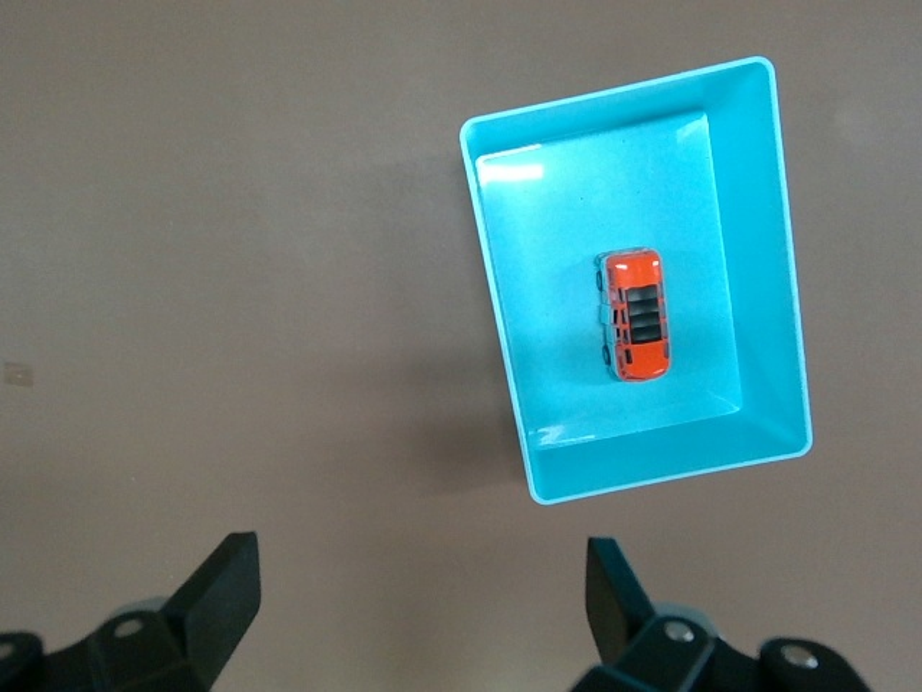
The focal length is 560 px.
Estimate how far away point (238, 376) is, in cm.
56.4
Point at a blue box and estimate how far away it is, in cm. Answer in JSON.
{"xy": [667, 165], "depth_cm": 52.5}
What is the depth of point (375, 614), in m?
0.60
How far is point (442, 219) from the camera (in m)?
0.54
